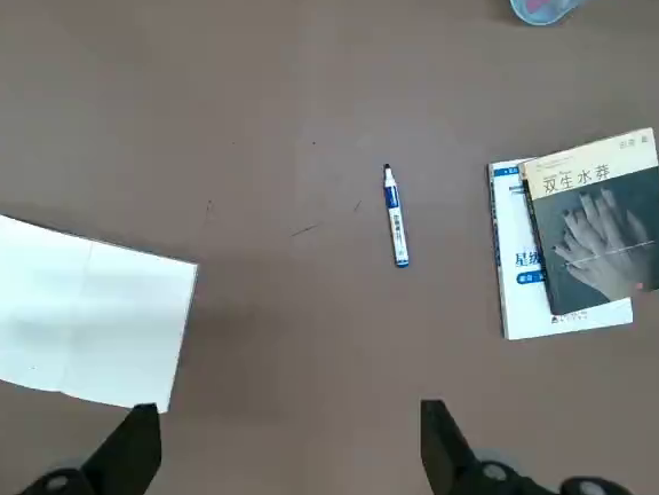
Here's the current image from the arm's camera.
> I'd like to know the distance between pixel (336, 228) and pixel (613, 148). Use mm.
367 millimeters.
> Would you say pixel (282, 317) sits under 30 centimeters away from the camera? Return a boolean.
False
